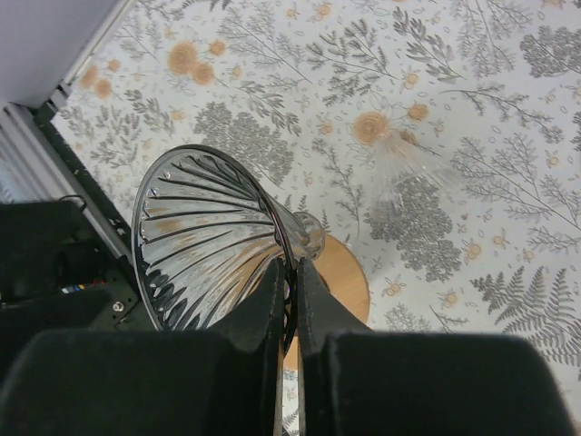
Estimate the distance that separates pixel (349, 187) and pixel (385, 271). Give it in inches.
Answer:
roughly 4.2 in
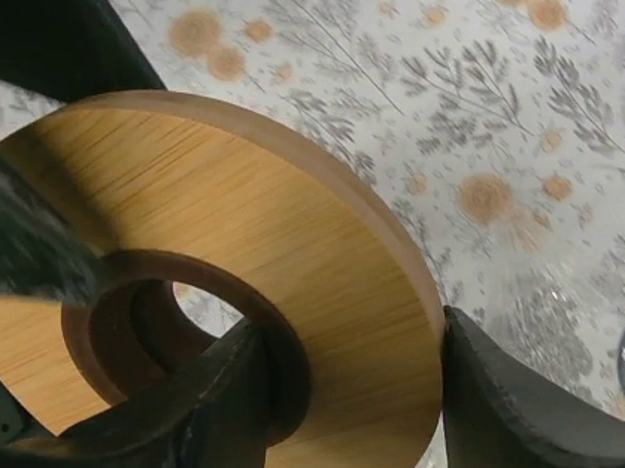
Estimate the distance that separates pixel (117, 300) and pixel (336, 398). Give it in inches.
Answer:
roughly 2.3 in
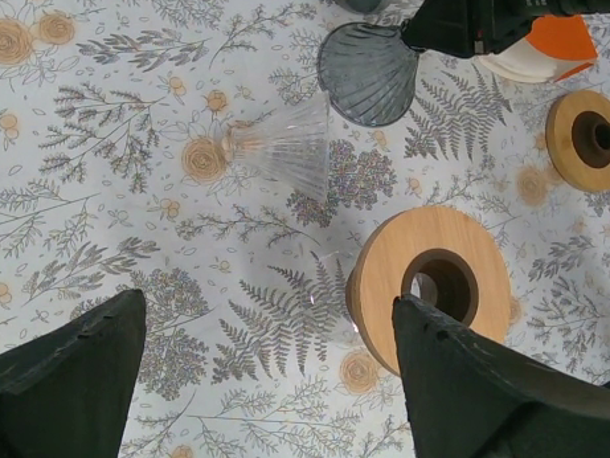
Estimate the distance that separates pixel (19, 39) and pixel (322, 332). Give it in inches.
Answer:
roughly 14.0 in
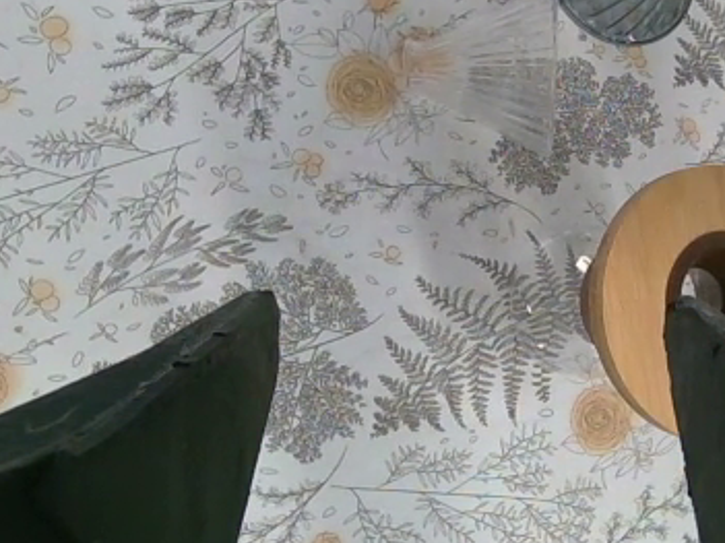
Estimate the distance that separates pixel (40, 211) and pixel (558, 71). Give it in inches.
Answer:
roughly 11.6 in
